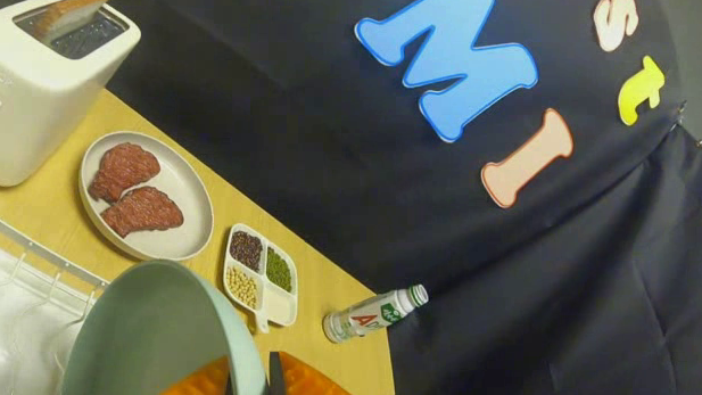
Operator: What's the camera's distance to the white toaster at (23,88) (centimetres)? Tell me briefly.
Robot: Roughly 19.1 cm.
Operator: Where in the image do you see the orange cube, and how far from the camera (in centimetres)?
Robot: This image doesn't seem to have an orange cube in it.
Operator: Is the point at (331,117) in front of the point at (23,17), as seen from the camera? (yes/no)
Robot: No.
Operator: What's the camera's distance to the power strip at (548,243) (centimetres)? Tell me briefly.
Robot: This photo doesn't show any power strip.
